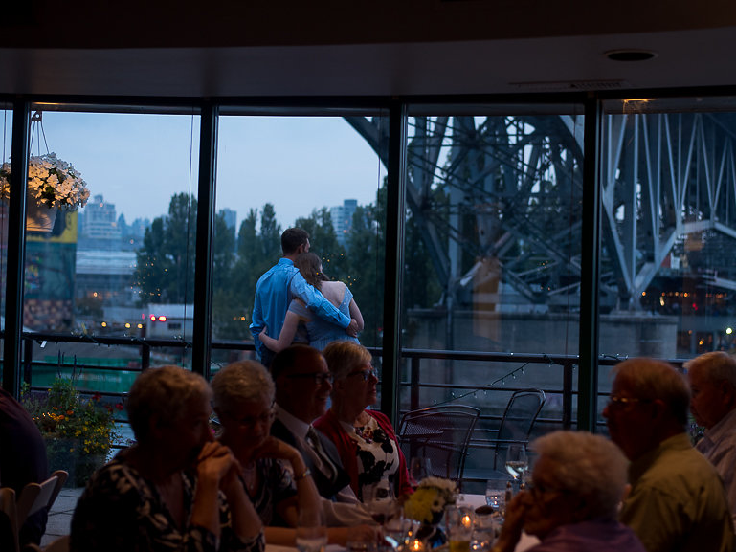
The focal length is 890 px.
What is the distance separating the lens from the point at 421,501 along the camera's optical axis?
2796 millimetres

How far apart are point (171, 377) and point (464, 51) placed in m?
2.70

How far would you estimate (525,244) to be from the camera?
5754mm

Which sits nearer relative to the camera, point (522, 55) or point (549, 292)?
point (522, 55)

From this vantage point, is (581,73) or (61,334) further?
(61,334)

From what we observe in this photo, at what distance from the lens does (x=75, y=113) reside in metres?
6.28

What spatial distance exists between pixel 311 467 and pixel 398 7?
2277 mm

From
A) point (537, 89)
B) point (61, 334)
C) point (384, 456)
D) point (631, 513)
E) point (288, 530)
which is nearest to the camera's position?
point (631, 513)

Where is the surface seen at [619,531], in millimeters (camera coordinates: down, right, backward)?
(598, 588, -2097)

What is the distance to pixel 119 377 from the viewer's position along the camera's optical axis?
249 inches

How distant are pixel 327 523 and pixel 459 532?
2.06 feet

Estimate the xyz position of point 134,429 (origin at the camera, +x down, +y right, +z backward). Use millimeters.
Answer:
(409, -624, -2386)

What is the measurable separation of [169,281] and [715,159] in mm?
3642

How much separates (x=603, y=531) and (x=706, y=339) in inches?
149

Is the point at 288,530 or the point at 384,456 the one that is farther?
the point at 384,456

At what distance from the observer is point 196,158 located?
20.0ft

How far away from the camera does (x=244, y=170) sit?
6087 millimetres

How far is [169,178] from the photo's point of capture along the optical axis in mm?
6142

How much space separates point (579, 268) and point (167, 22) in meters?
2.88

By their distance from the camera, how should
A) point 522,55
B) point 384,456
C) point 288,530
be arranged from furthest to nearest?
point 522,55, point 384,456, point 288,530

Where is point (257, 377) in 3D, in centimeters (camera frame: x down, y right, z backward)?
(32, -35, -282)

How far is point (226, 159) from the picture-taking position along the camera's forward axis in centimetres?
610

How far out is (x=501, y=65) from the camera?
4.77 metres
